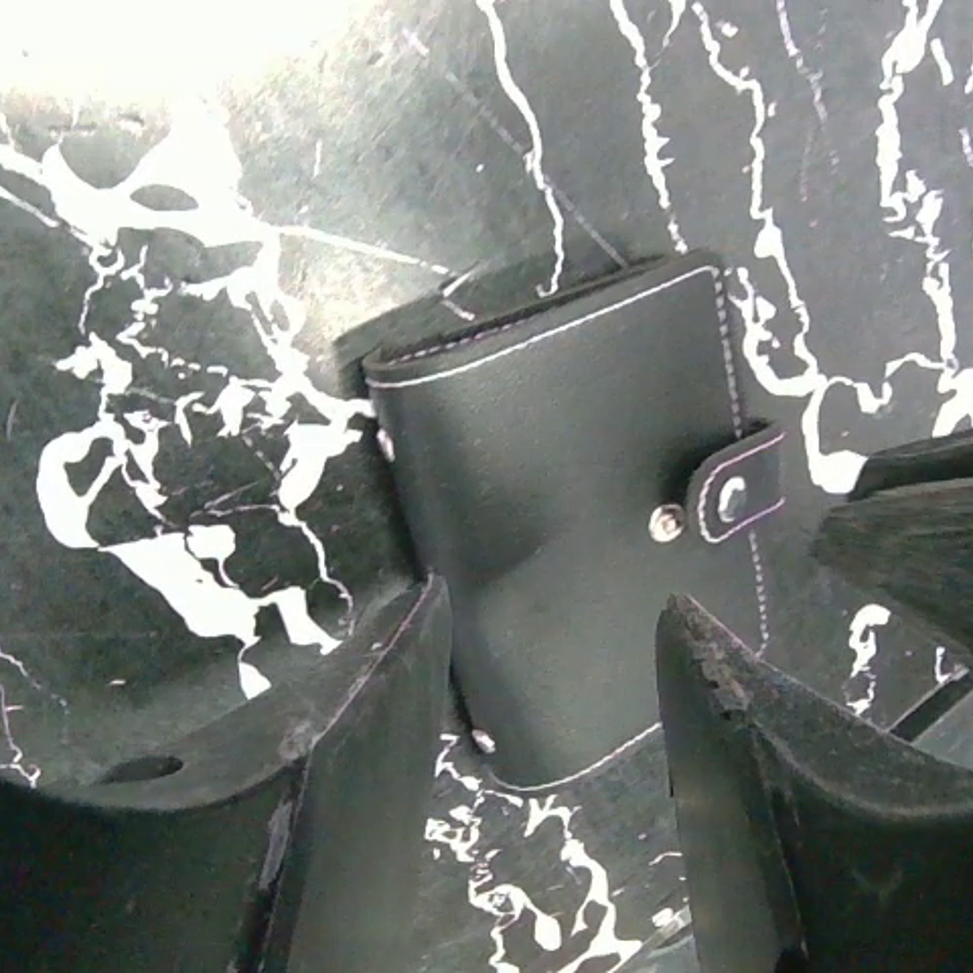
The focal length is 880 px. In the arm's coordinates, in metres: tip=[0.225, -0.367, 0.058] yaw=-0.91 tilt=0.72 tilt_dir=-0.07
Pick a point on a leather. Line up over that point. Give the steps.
Leather: at (560, 414)
Where the gripper would land: (486, 550)
Gap right in the picture ≈ 0.015 m
Gap up in the picture ≈ 0.025 m
Picture right, in the arm's axes = (cos(yaw), sin(yaw)) = (cos(-0.91), sin(-0.91)) = (0.614, -0.790)
Picture up, in the arm's axes = (-sin(yaw), cos(yaw)) = (0.790, 0.614)
Move = gap right × picture right + gap up × picture up = 0.015 × (0.614, -0.790) + 0.025 × (0.790, 0.614) = (0.029, 0.004) m
Target = tip + move = (0.225, -0.367) + (0.029, 0.004) = (0.254, -0.363) m
Distance to move = √(0.029² + 0.004²) = 0.029 m
Lined up before moving (within 0.02 m)? 0.029 ≥ 0.02, so no
